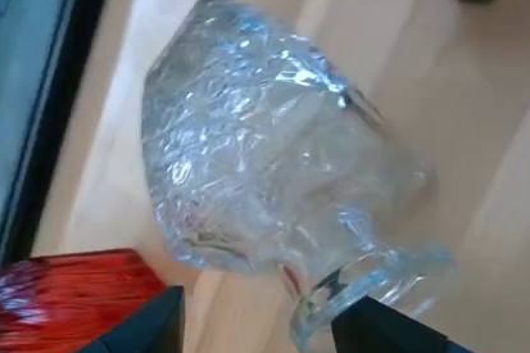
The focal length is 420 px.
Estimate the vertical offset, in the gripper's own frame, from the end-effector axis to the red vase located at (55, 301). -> 3.3 cm down
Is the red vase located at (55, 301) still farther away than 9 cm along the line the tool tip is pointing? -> No
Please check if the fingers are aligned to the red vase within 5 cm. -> No
